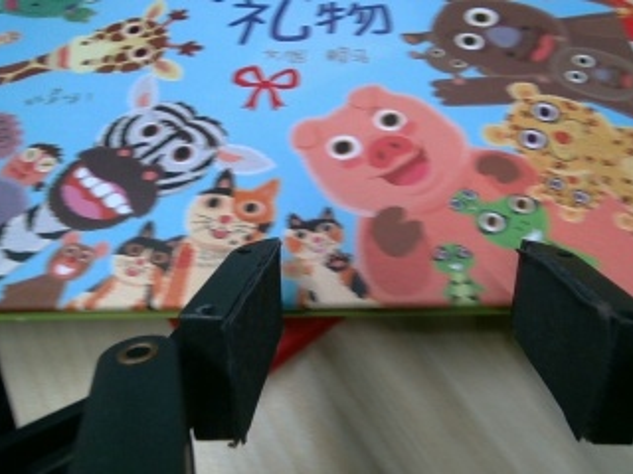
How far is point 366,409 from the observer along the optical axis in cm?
12.2

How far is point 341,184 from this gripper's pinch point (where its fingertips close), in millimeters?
25

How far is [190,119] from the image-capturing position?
0.460 ft

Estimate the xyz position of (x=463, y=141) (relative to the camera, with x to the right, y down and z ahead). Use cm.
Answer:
(4.3, -2.8, 12.3)

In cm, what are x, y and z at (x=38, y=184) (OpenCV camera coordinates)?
(-7.8, -1.5, 12.8)

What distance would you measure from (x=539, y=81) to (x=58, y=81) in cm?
16.8

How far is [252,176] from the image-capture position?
0.121 metres

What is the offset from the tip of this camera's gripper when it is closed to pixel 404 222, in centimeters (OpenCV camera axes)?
(0.3, -1.0, -0.5)

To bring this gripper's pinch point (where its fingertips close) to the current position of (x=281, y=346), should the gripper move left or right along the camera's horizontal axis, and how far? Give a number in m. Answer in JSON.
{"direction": "left", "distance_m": 0.029}

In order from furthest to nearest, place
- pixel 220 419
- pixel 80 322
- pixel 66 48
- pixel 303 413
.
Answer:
pixel 66 48 → pixel 80 322 → pixel 303 413 → pixel 220 419

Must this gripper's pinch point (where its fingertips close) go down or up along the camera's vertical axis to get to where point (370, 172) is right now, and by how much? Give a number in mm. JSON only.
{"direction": "up", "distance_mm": 24}

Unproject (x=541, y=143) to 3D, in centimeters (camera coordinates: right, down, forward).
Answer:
(6.6, -2.8, 12.0)

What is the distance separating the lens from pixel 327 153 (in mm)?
125

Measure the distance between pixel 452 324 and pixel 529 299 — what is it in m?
0.051

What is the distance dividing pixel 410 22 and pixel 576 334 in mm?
136

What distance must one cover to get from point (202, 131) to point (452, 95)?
8.0cm

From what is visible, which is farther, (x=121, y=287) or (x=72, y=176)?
(x=72, y=176)

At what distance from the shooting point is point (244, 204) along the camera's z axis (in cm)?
11.5

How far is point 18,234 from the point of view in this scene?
11.6 cm

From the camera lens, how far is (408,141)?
125 millimetres

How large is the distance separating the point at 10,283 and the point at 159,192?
0.129 ft

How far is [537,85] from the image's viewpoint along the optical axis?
13.6cm

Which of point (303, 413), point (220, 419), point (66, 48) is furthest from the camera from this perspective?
point (66, 48)

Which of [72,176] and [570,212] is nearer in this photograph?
[570,212]

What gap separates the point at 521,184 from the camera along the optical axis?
0.111 metres

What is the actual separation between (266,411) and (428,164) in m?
0.084

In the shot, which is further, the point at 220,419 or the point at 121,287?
the point at 121,287
